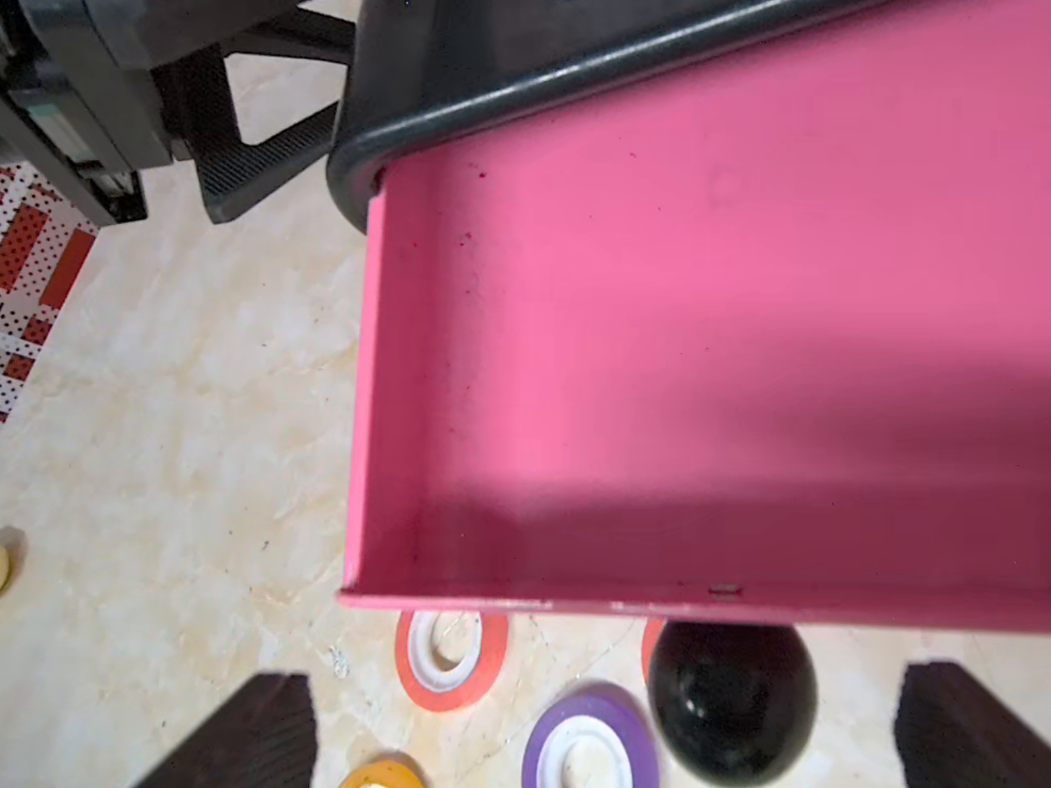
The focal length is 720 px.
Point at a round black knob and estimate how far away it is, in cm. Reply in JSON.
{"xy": [733, 676], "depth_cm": 12.7}
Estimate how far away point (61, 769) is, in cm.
39.9
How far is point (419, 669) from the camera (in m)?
0.32
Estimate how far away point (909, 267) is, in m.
0.15
